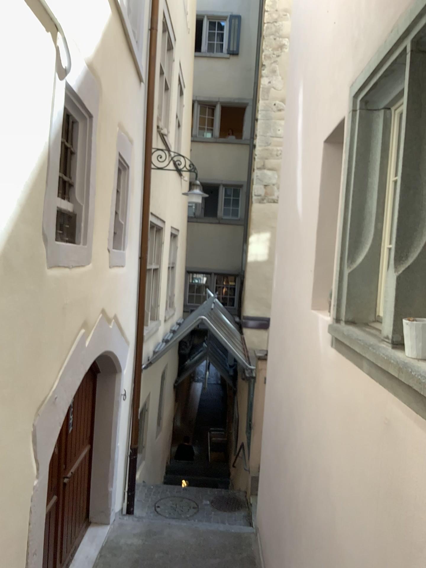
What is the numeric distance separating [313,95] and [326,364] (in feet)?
7.02

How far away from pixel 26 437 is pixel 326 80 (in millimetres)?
2949

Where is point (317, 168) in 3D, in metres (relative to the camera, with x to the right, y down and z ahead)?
(0.74, -0.82, 3.42)

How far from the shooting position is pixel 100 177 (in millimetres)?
3916

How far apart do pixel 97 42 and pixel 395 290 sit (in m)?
2.78

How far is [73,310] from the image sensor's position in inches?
130

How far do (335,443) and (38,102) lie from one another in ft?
7.60

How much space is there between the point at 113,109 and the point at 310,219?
1985 millimetres

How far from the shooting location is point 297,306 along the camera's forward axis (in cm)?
400

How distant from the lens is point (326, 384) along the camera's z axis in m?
2.76

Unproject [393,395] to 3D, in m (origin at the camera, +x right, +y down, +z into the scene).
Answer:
(0.65, 0.41, 1.73)

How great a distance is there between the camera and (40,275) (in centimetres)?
256

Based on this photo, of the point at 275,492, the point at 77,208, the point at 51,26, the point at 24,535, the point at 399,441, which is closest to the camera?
the point at 399,441

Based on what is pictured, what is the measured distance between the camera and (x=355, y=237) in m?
2.65

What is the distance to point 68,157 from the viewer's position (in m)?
3.22

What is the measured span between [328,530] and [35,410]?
1.72m

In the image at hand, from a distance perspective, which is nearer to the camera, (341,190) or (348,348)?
(348,348)

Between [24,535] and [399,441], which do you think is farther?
[24,535]

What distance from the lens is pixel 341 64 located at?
9.28ft

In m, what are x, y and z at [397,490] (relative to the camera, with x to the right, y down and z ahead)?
(0.63, 0.71, 1.64)

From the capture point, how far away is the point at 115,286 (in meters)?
4.89

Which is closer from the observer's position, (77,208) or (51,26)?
(51,26)

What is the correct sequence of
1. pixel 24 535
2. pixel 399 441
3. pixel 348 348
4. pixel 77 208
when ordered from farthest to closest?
pixel 77 208
pixel 24 535
pixel 348 348
pixel 399 441
